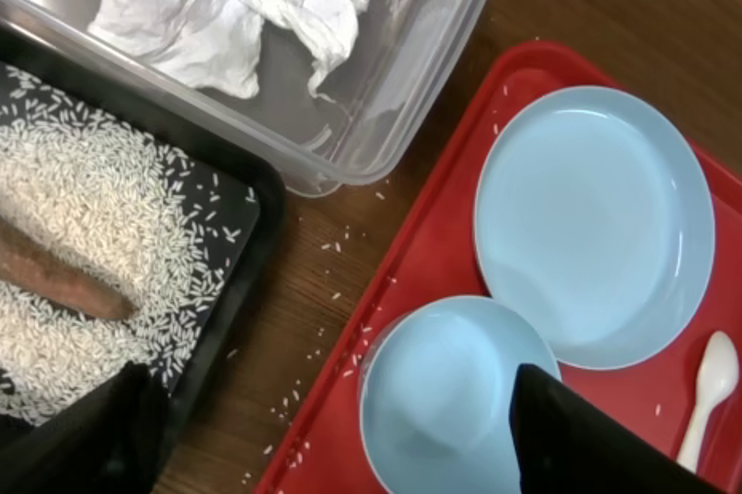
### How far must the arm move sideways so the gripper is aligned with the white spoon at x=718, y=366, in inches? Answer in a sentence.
Lining my fingers up with the white spoon at x=718, y=366 takes a sideways move of 10.6 in to the right.

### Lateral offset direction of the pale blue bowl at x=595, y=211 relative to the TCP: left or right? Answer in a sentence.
In this image, the pale blue bowl at x=595, y=211 sits on the gripper's right.

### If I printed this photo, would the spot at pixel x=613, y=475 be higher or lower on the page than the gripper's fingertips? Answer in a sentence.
The spot at pixel x=613, y=475 is lower in the photo.

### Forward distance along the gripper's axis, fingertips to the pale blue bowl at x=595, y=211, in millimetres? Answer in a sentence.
Depth-wise, along the approach, the pale blue bowl at x=595, y=211 lies in front of the fingers by 249 mm.

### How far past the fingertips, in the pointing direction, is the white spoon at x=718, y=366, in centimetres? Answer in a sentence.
The forward distance from the fingertips along the gripper's pointing direction to the white spoon at x=718, y=366 is 20.8 cm.

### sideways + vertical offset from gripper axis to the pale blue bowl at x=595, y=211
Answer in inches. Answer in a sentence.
Aligning the claw with the pale blue bowl at x=595, y=211 in the gripper's own frame takes 7.0 in to the right and 3.4 in down.

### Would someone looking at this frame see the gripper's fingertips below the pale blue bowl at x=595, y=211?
Yes.

